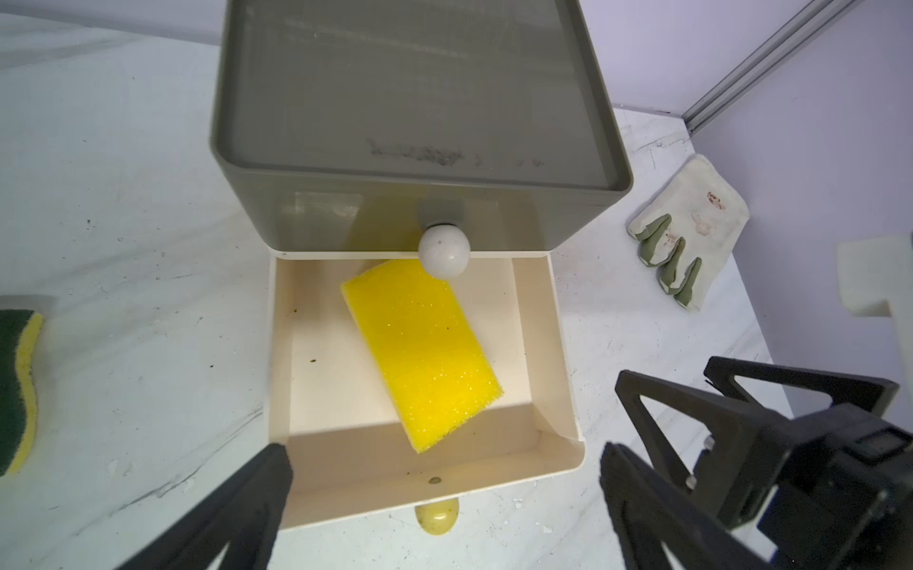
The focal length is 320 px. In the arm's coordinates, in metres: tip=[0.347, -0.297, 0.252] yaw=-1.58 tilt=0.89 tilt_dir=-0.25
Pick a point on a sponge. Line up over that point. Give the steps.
Sponge: at (435, 369)
Going straight down, the gripper lands at: (388, 437)
Offset right in the picture ~ 0.024 m
Offset up in the picture ~ 0.040 m
Picture right, in the arm's axes = (cos(yaw), sin(yaw)) = (cos(-1.58), sin(-1.58)) = (-0.009, -1.000)
Picture up, in the arm's axes = (-sin(yaw), cos(yaw)) = (1.000, -0.009)
Move = offset right * picture right + offset up * picture up = 0.024 * (-0.009, -1.000) + 0.040 * (1.000, -0.009) = (0.040, -0.024) m
Target = tip + move = (0.347, -0.297) + (0.040, -0.024) = (0.387, -0.321) m
Distance to move = sqrt(0.040**2 + (-0.024)**2) = 0.047 m
Already lined up (within 0.02 m)? 0.047 >= 0.02, so no
